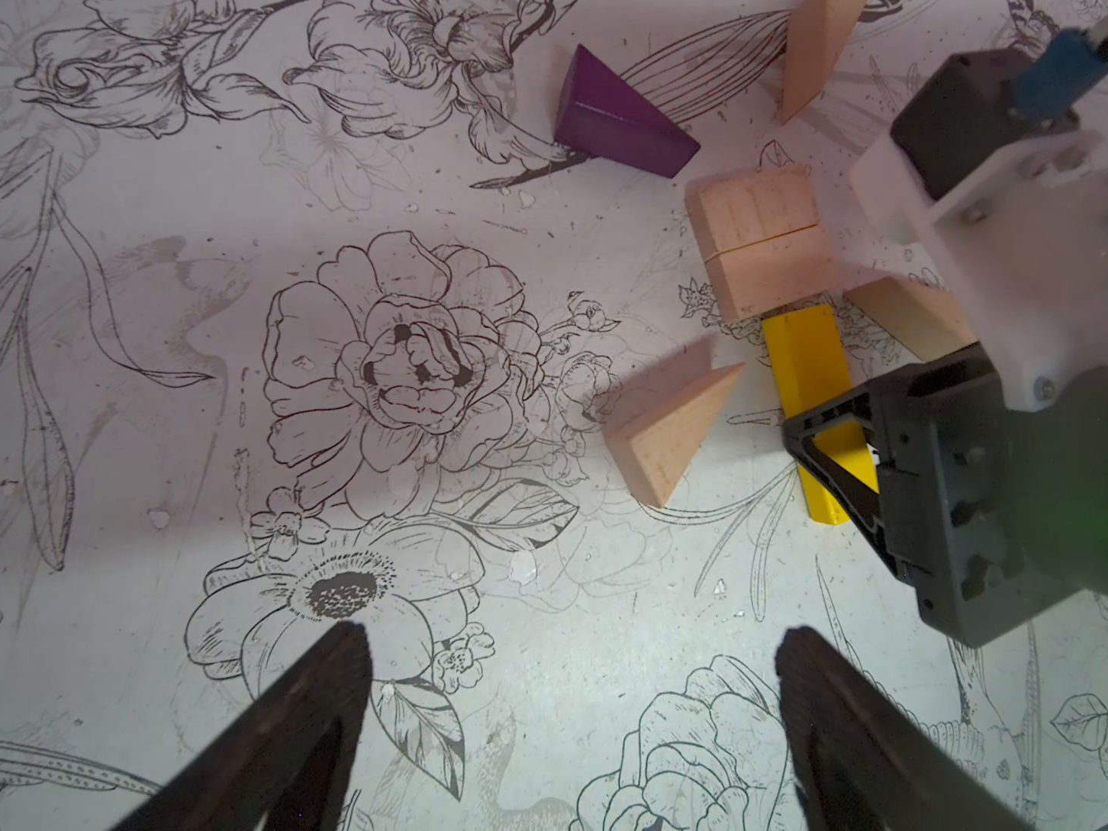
### Please estimate the real-world length of the purple wedge near column 619, row 118, taking its longest visible dimension. No need to be exact. Tell me briefly.
around 6cm

### If I'm looking through this camera, how far away is the wooden wedge near column 669, row 429? No need to be exact. Tell me briefly.
Maybe 20cm.

### Verify: width of the purple wedge near column 619, row 118 > 7cm? Yes or no?
no

